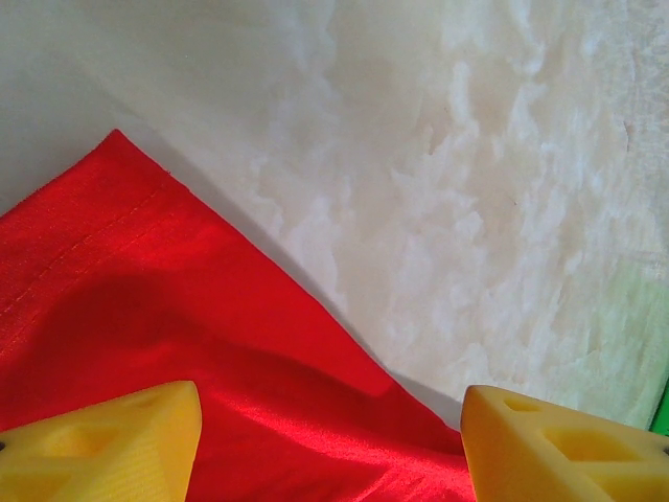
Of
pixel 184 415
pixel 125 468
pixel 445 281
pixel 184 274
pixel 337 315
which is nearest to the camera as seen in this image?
pixel 125 468

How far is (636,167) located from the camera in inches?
12.51

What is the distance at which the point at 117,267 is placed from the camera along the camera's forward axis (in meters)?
0.102

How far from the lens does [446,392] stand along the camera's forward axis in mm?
215

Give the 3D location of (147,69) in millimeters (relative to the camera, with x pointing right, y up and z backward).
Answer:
(-44, 46, -100)

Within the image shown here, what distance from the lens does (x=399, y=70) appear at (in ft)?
0.492

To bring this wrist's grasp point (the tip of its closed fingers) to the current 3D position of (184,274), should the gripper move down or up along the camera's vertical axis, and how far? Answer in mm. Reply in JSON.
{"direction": "up", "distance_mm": 29}

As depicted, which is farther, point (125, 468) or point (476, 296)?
point (476, 296)

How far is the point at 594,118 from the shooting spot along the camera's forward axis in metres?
0.255

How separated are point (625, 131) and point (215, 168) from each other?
1.004 ft

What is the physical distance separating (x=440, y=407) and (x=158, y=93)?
0.192 meters

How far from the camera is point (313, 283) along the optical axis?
0.146 metres

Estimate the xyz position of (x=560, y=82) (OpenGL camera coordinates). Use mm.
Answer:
(127, 94, -222)

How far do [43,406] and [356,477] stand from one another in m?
0.118

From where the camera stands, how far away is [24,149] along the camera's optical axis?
0.089 m

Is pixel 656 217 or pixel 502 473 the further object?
pixel 656 217

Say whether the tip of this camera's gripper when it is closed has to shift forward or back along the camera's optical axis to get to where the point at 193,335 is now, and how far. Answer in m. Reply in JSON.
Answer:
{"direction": "forward", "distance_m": 0.024}

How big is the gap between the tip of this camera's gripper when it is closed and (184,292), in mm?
50

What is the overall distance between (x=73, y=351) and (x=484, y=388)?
0.097 metres

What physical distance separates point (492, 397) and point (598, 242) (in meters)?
0.279

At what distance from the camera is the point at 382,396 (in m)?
0.172

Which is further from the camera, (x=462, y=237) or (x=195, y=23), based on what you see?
(x=462, y=237)

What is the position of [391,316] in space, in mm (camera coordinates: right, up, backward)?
(27, -26, -175)

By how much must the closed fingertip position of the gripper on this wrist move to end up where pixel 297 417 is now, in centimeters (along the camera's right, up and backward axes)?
(-1.1, -2.2, -4.8)

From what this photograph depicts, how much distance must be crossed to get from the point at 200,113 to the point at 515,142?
162 millimetres

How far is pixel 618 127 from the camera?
281mm

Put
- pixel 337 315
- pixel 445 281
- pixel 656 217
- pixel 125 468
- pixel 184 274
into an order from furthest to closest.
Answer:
pixel 656 217 > pixel 445 281 > pixel 337 315 > pixel 184 274 > pixel 125 468
